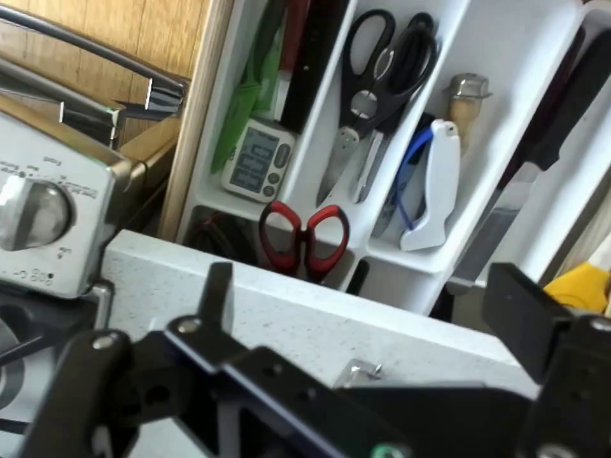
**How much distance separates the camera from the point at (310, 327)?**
0.399 m.

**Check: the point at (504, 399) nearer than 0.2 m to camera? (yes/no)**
Yes.

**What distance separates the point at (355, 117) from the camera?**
0.474 m.

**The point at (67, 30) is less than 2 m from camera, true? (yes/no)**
Yes.

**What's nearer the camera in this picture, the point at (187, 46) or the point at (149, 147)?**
The point at (149, 147).

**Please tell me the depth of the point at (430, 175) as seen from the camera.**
0.470 m.

